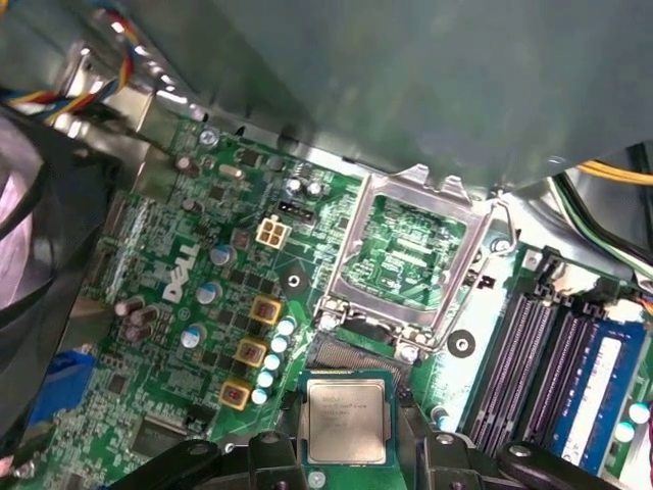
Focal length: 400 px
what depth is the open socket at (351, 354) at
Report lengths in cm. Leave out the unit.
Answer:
17
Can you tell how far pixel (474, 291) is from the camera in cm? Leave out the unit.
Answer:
17
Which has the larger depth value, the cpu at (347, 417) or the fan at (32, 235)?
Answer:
cpu
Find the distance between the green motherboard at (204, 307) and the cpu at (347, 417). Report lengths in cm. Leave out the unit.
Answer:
7
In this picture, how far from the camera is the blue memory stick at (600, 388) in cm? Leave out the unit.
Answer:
15
